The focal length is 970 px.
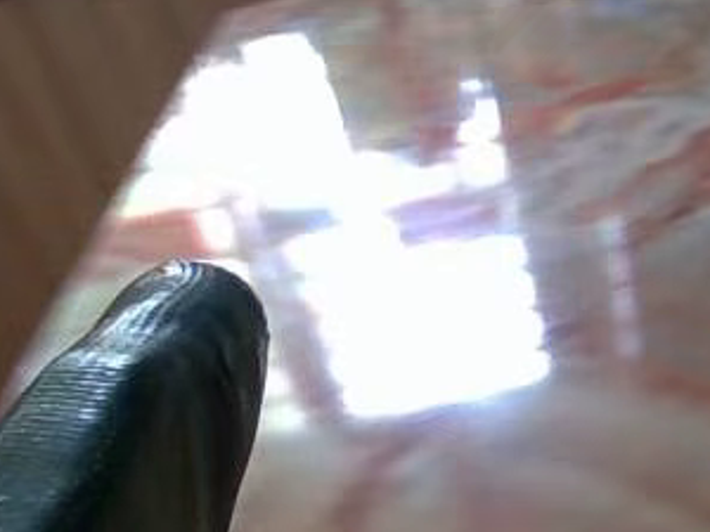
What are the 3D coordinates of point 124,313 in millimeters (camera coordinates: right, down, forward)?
(-21, 4, 93)

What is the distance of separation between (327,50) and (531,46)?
0.155 m

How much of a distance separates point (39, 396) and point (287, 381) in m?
0.271

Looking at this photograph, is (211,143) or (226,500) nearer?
(226,500)

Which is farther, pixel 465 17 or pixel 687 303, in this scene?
pixel 465 17

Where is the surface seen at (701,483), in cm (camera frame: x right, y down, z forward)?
(9.5, 6.0, 25.1)

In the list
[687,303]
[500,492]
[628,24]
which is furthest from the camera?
[628,24]

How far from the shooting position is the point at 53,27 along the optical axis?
1175 mm

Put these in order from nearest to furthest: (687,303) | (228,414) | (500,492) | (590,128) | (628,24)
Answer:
(228,414) → (500,492) → (687,303) → (590,128) → (628,24)

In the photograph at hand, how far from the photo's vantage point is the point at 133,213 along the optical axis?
0.511 meters

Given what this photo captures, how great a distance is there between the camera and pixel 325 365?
0.350 m

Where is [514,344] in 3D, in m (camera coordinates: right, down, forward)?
(0.056, 0.027, 0.329)

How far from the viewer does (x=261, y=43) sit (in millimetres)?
724

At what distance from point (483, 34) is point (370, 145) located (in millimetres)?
158

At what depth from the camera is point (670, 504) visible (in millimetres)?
248

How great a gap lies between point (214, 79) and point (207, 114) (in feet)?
0.226

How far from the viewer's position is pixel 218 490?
0.091 meters

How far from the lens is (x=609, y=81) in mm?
501

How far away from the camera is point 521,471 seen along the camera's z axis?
27.6cm

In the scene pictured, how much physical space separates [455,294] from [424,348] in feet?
0.110

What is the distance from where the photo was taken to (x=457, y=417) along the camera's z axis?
30.5 cm

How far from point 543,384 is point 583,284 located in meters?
0.057

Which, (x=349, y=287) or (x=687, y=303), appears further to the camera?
(x=349, y=287)
